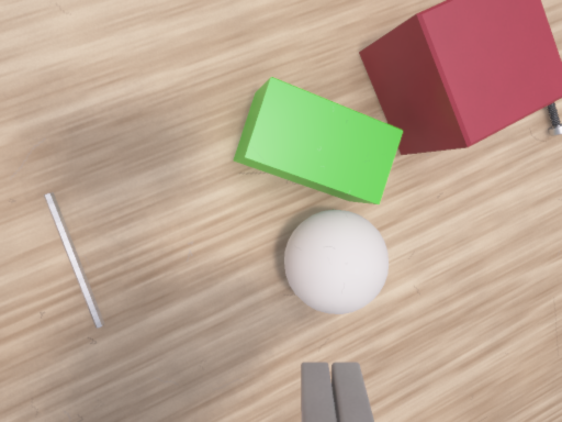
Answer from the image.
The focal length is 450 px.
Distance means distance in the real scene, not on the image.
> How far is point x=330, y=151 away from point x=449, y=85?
approximately 0.054 meters
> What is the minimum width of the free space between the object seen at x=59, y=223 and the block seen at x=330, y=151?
approximately 0.080 meters
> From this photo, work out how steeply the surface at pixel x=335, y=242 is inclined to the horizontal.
approximately 36°
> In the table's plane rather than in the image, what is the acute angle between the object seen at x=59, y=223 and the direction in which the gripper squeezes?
approximately 72°
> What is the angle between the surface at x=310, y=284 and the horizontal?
approximately 52°
